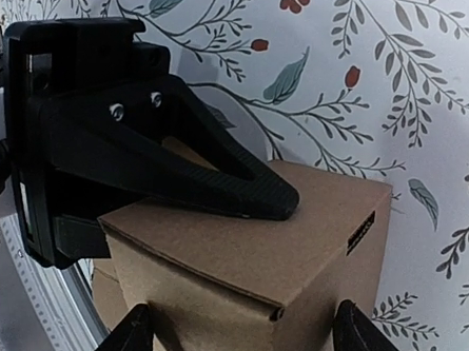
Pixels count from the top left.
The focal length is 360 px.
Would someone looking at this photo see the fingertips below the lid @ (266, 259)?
Yes.

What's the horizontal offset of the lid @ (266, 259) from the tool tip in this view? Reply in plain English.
The sideways correction needed to align the end effector with the lid @ (266, 259) is 5 mm right.

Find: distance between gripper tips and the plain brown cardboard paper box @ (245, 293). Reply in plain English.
From the end effector fingertips to the plain brown cardboard paper box @ (245, 293) it is 27 mm.

